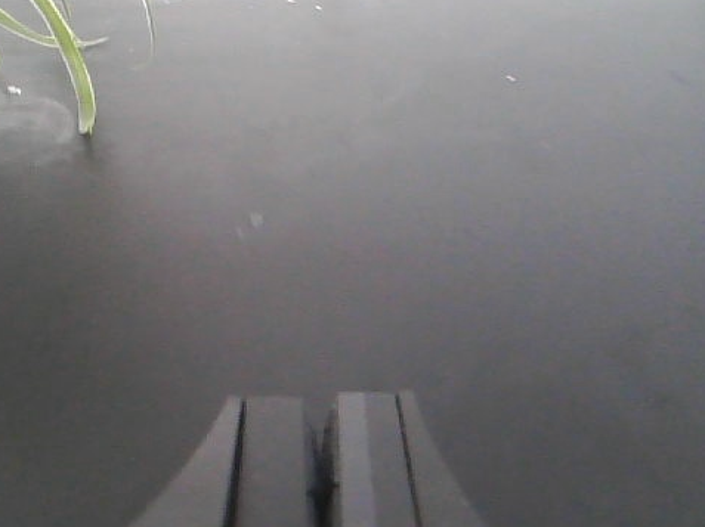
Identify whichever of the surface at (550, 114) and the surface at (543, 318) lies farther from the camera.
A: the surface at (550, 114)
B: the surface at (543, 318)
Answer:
A
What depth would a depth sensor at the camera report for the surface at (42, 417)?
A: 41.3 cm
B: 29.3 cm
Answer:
B
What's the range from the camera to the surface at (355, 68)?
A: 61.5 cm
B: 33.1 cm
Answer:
A
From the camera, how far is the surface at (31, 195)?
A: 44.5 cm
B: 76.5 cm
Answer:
A
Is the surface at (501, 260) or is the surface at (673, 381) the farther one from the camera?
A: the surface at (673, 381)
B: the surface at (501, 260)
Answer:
B
